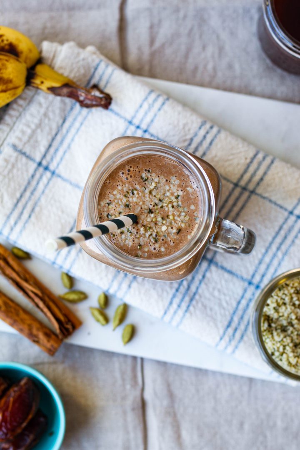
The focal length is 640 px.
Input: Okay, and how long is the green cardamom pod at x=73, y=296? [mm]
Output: 20 mm
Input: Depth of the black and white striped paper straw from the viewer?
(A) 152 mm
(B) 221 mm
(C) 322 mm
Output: (C) 322 mm
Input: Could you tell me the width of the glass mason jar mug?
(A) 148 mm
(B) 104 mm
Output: (B) 104 mm
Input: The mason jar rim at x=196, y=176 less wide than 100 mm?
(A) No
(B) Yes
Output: (B) Yes
